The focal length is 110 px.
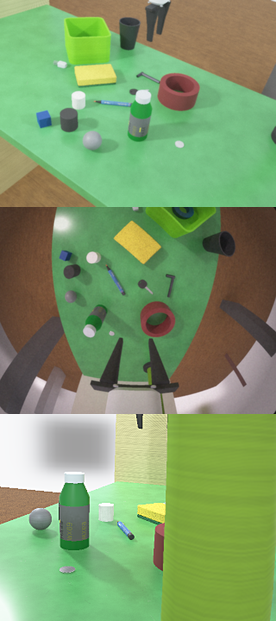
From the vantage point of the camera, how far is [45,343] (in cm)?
85.0

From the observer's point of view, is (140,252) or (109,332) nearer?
(140,252)

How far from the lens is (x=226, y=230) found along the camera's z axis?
2.660 feet

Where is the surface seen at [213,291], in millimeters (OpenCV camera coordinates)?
(1067, -261, 1236)

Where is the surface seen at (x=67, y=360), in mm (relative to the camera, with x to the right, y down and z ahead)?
(-1551, 1105, 1825)

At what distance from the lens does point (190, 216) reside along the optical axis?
18.9cm

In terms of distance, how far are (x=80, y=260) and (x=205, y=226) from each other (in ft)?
1.32

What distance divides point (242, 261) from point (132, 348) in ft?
6.71

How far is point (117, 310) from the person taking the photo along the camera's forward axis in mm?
337

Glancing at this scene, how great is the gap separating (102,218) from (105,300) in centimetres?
25.2

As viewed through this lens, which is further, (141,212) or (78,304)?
(78,304)

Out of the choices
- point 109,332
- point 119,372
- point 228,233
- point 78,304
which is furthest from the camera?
point 119,372

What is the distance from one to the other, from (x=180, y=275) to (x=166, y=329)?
0.560ft

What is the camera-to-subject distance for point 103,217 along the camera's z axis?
0.20m

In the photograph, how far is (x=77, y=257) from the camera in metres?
0.25

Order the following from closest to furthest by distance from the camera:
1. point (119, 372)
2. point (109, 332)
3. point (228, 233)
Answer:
point (228, 233), point (109, 332), point (119, 372)

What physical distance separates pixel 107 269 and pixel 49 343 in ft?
4.22

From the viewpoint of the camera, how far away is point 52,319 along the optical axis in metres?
1.23

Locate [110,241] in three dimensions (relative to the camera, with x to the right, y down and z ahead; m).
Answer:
(-0.073, -0.185, 0.243)

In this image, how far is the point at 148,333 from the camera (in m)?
0.32

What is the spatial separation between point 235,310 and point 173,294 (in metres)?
1.38

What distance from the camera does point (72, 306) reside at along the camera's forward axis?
12.73 inches
